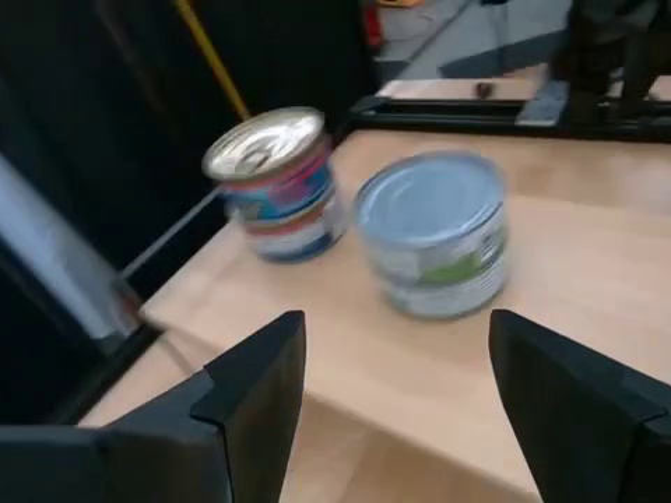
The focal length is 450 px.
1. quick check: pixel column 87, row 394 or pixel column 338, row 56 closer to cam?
pixel column 87, row 394
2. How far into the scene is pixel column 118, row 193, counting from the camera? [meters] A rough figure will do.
1.5 m
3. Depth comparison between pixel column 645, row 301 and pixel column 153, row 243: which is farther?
pixel column 153, row 243
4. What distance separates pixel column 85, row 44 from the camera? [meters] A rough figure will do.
1.4 m
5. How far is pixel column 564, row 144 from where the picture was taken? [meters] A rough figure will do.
0.6 m
